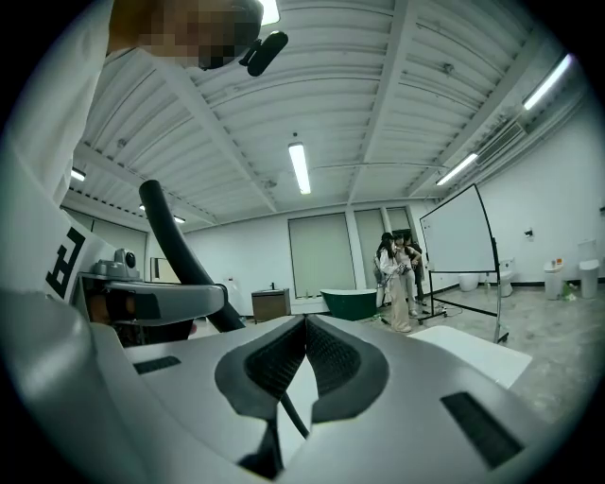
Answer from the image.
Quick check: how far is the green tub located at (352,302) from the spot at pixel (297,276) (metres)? 2.16
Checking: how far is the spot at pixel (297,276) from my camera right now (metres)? 5.12
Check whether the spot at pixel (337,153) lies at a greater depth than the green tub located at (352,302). no
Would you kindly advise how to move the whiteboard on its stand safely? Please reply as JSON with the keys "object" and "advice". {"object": "whiteboard on a stand", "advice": "Hold the frame with both hands, check that the path is clear of people, and move it slowly so it does not tip."}
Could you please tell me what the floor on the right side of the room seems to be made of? It seems to be made of smooth, polished concrete or a similar stone-like material.
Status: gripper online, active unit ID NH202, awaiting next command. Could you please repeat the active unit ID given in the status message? The unit ID is NH202.
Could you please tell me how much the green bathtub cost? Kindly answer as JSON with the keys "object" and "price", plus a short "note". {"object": "green bathtub", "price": null, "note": "I'm sorry, but the price can't be told from a photo."}
